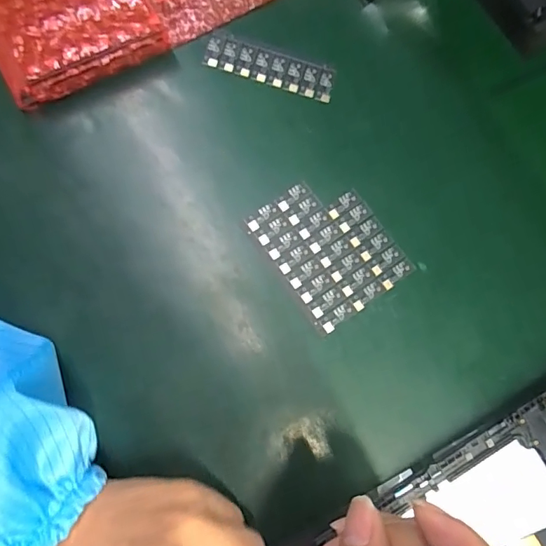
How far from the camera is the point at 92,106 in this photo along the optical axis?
337 millimetres

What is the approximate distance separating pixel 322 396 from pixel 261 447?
4.9 centimetres

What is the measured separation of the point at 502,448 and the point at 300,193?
0.20 m

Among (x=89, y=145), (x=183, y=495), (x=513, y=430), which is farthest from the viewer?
(x=89, y=145)

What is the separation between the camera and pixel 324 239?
1.020 ft

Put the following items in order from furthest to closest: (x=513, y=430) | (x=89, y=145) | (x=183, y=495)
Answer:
(x=89, y=145) > (x=513, y=430) > (x=183, y=495)

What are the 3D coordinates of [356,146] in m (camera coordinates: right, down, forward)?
(0.059, -0.088, 0.328)

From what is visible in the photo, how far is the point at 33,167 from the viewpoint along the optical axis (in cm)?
31.7

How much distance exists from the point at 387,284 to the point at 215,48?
8.16 inches

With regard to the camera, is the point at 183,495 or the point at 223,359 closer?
the point at 183,495

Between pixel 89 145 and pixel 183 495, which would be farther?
pixel 89 145

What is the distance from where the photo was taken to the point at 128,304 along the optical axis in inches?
11.69

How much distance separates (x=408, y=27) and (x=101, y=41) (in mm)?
212

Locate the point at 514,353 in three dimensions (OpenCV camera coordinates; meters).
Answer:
(0.156, 0.052, 0.291)

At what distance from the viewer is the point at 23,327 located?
28.1 cm

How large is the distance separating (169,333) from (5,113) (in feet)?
0.62

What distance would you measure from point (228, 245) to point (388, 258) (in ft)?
0.35

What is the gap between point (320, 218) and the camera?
0.32 metres

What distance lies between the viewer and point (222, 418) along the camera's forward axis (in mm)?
282

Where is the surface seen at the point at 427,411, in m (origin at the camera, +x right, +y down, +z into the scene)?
(0.098, 0.088, 0.288)

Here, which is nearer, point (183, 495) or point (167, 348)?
point (183, 495)

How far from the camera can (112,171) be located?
1.045ft

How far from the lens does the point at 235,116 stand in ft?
1.08
